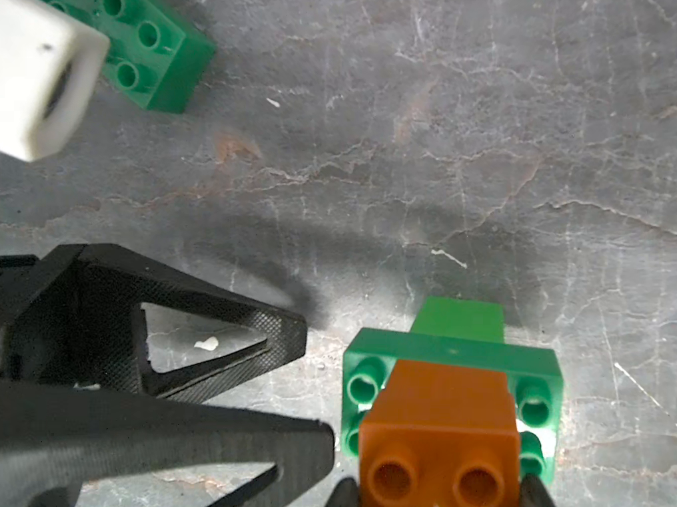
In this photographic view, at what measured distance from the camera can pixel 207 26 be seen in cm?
19.2

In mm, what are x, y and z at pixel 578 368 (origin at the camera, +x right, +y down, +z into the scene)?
(97, 44, 165)

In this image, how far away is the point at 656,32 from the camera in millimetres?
135

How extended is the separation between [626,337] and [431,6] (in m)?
0.14

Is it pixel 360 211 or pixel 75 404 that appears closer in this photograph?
pixel 75 404

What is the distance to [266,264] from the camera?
0.20 m

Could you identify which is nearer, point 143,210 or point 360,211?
point 360,211

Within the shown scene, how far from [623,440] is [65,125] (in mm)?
211

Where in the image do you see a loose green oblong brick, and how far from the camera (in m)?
(122, 24), 0.184 m

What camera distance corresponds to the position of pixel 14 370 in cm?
13.2

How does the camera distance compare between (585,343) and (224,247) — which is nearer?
(585,343)

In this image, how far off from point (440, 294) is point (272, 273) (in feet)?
0.24

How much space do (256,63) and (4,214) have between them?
0.14 meters

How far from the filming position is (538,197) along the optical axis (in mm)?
159

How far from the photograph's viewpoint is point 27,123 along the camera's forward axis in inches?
4.34

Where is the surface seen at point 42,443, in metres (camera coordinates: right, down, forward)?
(-0.051, 0.032, 0.095)

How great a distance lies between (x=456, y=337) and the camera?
13.9 centimetres

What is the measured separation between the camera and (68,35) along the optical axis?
10.8 centimetres
